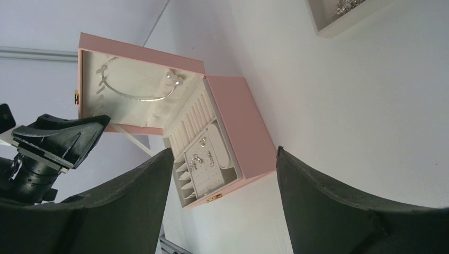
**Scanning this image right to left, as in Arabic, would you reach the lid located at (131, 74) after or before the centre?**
after

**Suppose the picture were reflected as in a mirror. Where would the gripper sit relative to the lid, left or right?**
left

